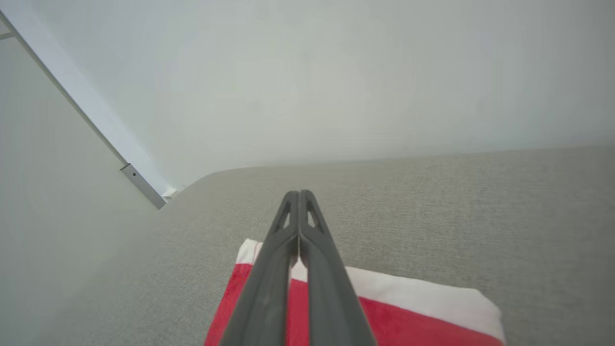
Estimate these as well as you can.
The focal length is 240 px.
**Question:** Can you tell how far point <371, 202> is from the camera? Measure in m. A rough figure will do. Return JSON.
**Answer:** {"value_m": 0.27}

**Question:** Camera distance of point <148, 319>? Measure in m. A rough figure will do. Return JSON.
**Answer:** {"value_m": 0.25}

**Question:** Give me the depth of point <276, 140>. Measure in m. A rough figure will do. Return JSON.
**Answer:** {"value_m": 0.57}

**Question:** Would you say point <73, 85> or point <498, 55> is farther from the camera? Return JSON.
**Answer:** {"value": "point <73, 85>"}

